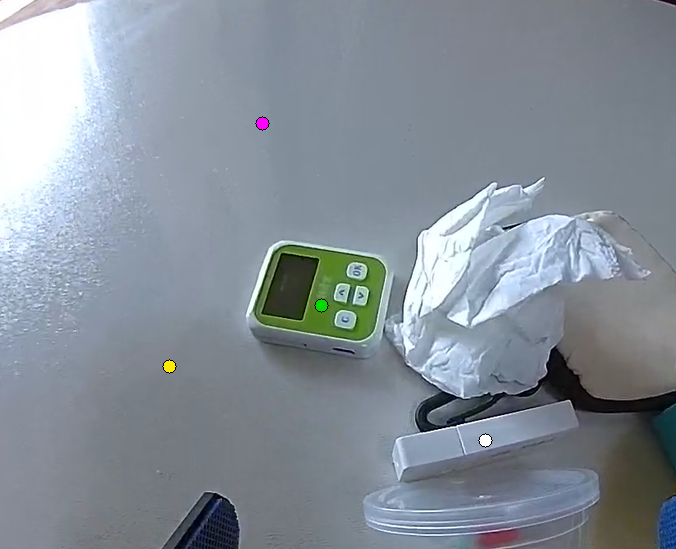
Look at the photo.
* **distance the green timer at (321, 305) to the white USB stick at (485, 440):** 7.1 centimeters
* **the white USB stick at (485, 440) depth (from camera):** 13.4 centimeters
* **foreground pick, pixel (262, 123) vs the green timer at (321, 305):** the green timer at (321, 305)
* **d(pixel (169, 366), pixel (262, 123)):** 12.5 centimeters
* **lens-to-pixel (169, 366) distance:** 16.9 centimeters
